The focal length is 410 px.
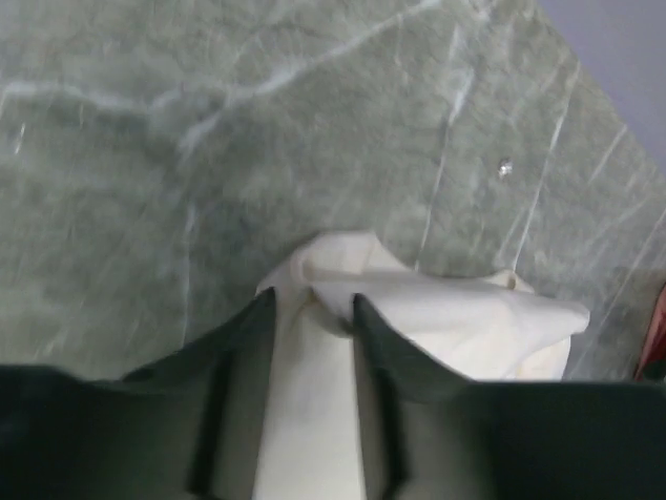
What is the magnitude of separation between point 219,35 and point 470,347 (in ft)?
0.628

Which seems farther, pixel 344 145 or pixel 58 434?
pixel 344 145

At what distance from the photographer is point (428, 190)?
228 millimetres

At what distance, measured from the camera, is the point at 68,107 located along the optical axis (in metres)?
0.132

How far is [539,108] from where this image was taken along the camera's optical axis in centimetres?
26.3

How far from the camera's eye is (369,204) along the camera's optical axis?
0.208 meters

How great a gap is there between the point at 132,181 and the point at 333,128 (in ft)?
0.288

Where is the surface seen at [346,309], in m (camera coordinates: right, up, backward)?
(0.006, -0.025, -0.174)

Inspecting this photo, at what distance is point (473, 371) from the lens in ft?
0.768

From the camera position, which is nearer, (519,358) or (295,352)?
(295,352)

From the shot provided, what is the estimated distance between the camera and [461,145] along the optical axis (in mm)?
233

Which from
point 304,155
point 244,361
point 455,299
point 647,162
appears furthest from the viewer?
point 647,162

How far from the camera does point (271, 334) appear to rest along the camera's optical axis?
15.1 cm

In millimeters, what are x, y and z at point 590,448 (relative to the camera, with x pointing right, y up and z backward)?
(19, -15, -30)

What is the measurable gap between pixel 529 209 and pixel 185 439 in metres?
0.278

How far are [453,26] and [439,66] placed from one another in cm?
2.1

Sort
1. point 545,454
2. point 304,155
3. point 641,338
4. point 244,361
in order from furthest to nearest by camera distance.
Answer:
1. point 641,338
2. point 304,155
3. point 244,361
4. point 545,454

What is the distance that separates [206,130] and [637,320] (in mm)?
493

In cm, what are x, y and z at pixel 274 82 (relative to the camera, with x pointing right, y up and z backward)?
(-2.4, 6.8, -16.7)

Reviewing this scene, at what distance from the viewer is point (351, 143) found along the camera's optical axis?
0.194m

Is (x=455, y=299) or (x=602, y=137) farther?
(x=602, y=137)

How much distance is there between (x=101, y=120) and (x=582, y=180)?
320mm

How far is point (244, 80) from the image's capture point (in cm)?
16.0
